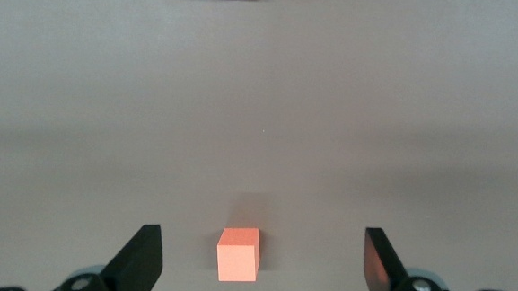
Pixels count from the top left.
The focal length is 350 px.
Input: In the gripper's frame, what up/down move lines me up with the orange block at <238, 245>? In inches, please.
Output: Down by 8.1 in
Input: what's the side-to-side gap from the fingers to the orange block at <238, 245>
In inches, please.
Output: Left by 2.7 in
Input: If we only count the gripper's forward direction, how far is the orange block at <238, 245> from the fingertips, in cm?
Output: 37.2 cm
